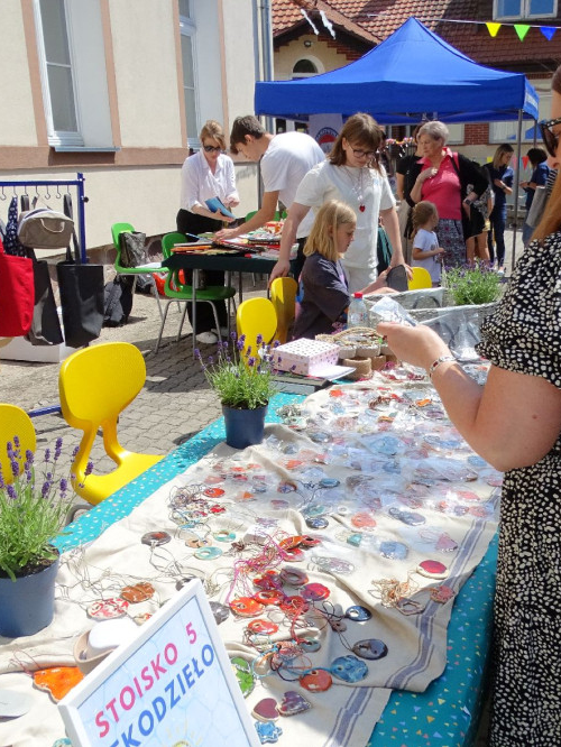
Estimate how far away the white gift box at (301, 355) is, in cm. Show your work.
Opposite edges: (272, 353), (338, 360)
Actual size ≈ 27.8 cm
Size in pixels = sqrt((338 - 272)^2 + (360 - 353)^2) = 66 px
Focal length ≈ 720 px
Depth = focal length * actual size / size in pixels = 720 * 27.8 / 66 = 303.3 cm
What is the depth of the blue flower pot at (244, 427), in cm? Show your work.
Opposite edges: (222, 411), (267, 411)
Actual size ≈ 14.7 cm
Size in pixels = 267 - 222 = 45 px
Depth = focal length * actual size / size in pixels = 720 * 14.7 / 45 = 235.2 cm
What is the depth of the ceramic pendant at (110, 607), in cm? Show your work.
Opposite edges: (87, 612), (128, 605)
Actual size ≈ 8.7 cm
Size in pixels = sqrt((128 - 87)^2 + (612 - 605)^2) = 42 px
Depth = focal length * actual size / size in pixels = 720 * 8.7 / 42 = 149.1 cm
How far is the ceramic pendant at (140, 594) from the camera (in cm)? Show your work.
Opposite edges: (121, 597), (154, 588)
Actual size ≈ 7.4 cm
Size in pixels = sqrt((154 - 121)^2 + (597 - 588)^2) = 34 px
Depth = focal length * actual size / size in pixels = 720 * 7.4 / 34 = 156.7 cm
